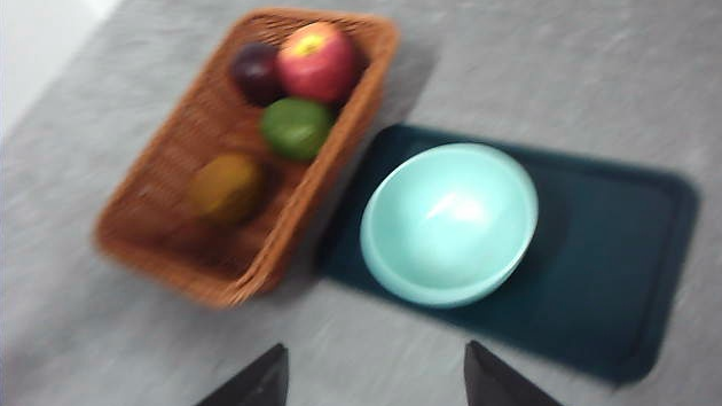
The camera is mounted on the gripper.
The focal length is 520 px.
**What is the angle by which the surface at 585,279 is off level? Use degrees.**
about 1 degree

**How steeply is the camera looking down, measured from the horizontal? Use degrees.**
about 53 degrees

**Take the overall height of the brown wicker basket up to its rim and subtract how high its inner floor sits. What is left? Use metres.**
about 0.055 metres

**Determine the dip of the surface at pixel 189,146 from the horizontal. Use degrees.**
about 68 degrees

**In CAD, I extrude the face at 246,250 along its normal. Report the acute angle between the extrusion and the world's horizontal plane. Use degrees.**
about 88 degrees

